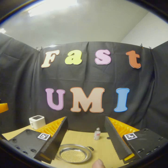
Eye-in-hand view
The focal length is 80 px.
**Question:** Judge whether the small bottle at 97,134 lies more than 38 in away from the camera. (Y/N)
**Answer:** N

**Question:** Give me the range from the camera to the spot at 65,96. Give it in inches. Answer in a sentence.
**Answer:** The depth of the spot at 65,96 is 32.8 in.

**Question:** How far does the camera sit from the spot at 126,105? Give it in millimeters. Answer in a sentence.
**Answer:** In camera coordinates, the spot at 126,105 has a depth of 708 mm.

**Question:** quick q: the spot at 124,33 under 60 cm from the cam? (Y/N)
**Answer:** N

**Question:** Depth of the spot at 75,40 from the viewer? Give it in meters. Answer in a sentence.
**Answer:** The spot at 75,40 is at a depth of 1.358 m.

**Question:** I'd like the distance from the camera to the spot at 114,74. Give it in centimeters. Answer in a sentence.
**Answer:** The camera sees the spot at 114,74 at a depth of 76.9 cm.

